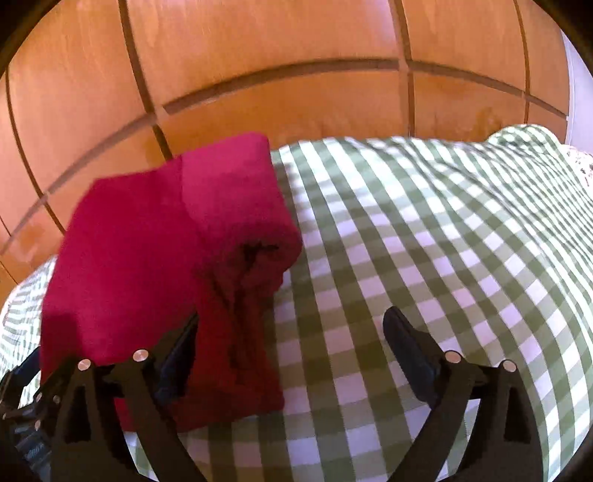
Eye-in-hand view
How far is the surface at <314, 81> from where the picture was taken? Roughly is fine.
0.30 m
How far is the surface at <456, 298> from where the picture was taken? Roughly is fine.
0.12 m
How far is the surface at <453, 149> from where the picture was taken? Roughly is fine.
0.26 m
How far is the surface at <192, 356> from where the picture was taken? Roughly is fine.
0.09 m
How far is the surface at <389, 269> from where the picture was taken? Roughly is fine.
0.15 m
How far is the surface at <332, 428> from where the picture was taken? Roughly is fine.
0.09 m
